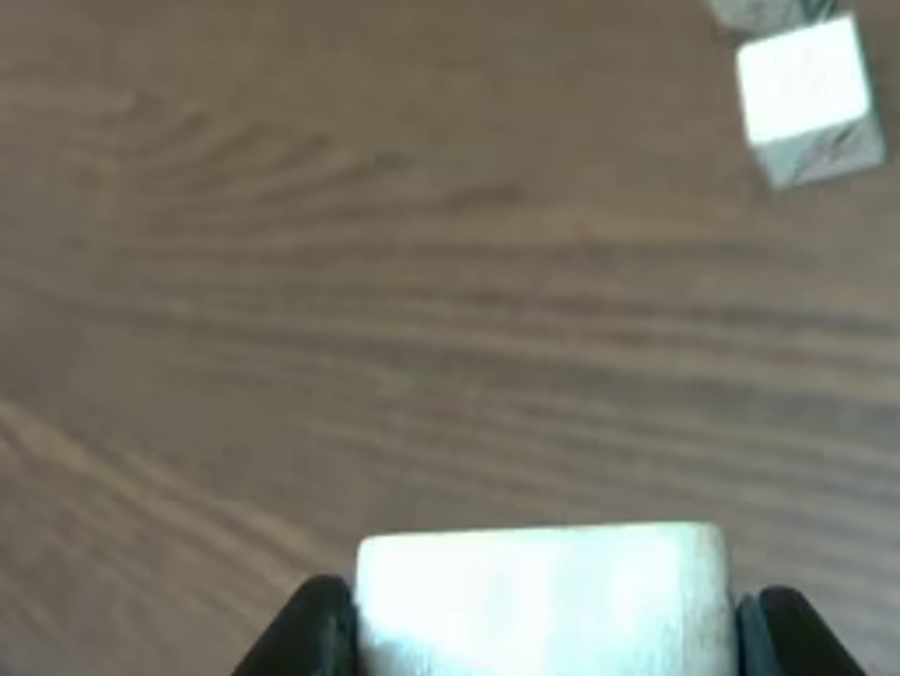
Hooking the white cube at x=803, y=89 and towing it leftward across the picture would take it which way, away from the centre or toward the centre?
toward the centre
To crop away whatever lies beyond the white cube at x=803, y=89, on the side opposite the pale block at x=548, y=639, which edge of the image would you trim, left or right?
right
